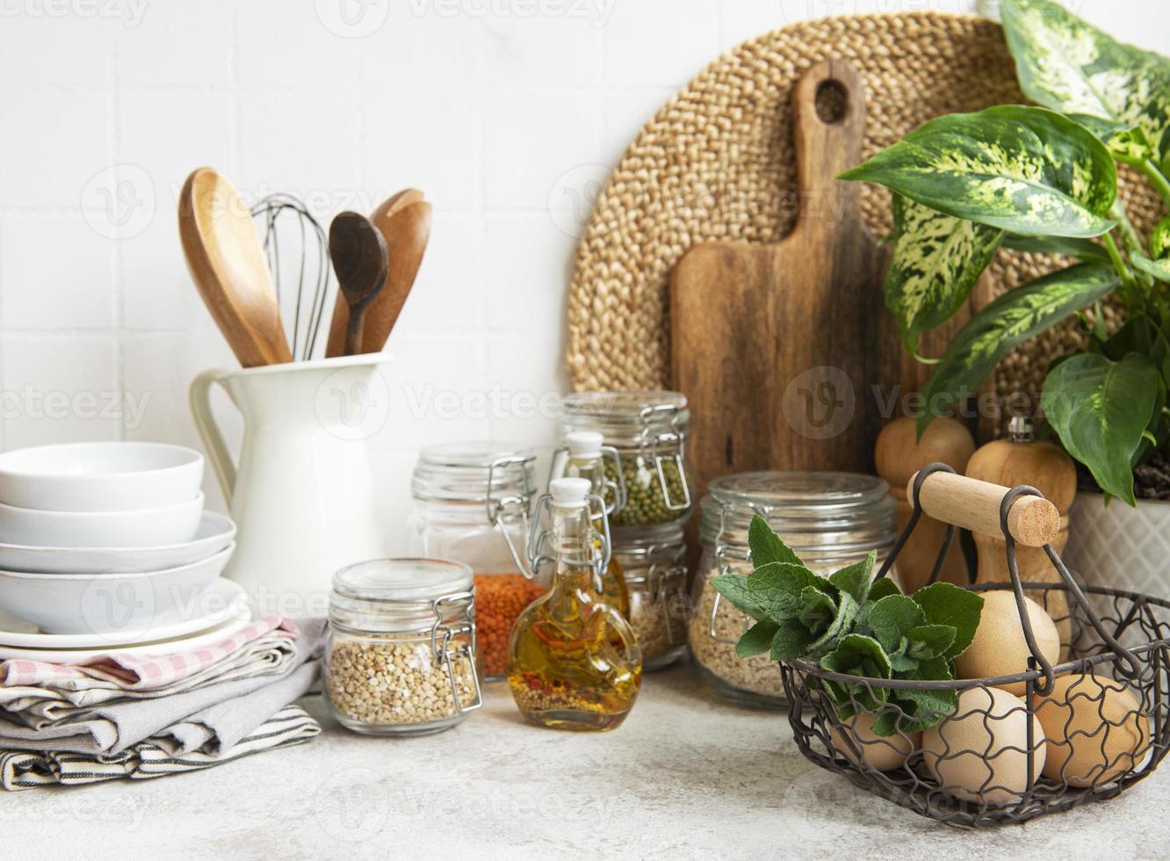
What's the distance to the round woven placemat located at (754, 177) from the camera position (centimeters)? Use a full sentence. Measured from the camera, the round woven placemat located at (754, 177) is 118.9 cm away.
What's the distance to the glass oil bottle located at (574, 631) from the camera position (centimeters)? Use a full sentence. Measured from the camera, the glass oil bottle located at (574, 631) is 101.4 cm away.
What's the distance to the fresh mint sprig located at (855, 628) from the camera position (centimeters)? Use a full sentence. Measured from the camera, the fresh mint sprig located at (855, 628) is 91.0 cm away.
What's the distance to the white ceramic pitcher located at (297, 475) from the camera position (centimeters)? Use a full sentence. Measured from the camera, the white ceramic pitcher located at (297, 475) is 108.8 cm away.
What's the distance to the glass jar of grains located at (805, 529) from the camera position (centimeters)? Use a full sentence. Measured from the camera, the glass jar of grains located at (805, 529) is 105.7 cm away.
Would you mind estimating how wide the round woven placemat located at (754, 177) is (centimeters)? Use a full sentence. The width across the round woven placemat located at (754, 177) works out to 34.2 cm.
